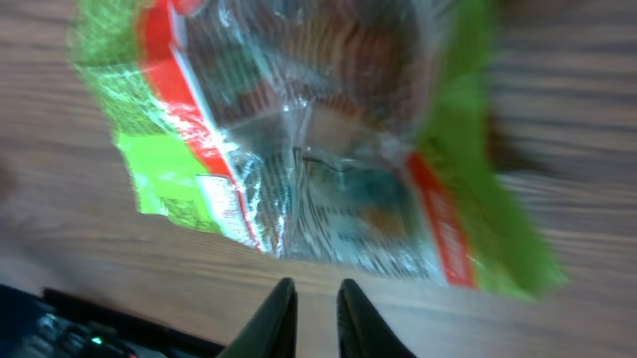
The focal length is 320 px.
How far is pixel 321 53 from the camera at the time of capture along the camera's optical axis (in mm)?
86

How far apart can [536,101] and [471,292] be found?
101mm

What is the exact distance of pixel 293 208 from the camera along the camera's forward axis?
97 millimetres

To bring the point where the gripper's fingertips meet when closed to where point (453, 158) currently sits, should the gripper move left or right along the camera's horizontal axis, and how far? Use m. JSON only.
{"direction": "right", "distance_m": 0.040}

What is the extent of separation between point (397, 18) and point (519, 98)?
0.133 ft

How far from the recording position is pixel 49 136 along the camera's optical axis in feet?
0.598

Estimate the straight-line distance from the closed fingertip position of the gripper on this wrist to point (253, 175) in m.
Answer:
0.040

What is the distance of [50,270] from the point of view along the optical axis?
0.390m

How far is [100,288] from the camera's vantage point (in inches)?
14.59

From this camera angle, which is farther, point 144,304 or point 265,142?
point 144,304

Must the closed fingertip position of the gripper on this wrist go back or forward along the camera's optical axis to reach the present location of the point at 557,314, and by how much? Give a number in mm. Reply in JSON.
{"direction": "forward", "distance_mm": 49}

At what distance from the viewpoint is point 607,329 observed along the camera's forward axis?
139 mm

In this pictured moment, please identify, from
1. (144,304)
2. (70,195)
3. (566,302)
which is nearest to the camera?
(566,302)

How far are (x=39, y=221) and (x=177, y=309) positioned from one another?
149 mm

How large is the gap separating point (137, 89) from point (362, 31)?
0.067m

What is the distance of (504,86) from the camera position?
0.288 feet

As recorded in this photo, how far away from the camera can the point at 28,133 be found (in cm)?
18.7

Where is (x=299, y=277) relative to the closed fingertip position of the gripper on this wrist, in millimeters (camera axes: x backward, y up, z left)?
(-103, -27, 10)

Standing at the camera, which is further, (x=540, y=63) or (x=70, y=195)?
(x=70, y=195)

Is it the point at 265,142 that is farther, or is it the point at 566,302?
the point at 566,302

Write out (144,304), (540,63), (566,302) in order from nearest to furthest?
(540,63)
(566,302)
(144,304)

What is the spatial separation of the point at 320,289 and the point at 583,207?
0.140m

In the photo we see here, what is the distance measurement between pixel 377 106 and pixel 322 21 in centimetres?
2.7

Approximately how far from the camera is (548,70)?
82 millimetres

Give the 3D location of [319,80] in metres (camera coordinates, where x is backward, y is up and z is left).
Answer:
(-0.087, 0.026, -0.001)

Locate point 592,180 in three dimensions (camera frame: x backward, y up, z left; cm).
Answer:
(-9.7, -0.1, -8.4)

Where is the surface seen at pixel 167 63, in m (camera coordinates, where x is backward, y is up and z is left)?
(-0.088, 0.031, 0.041)
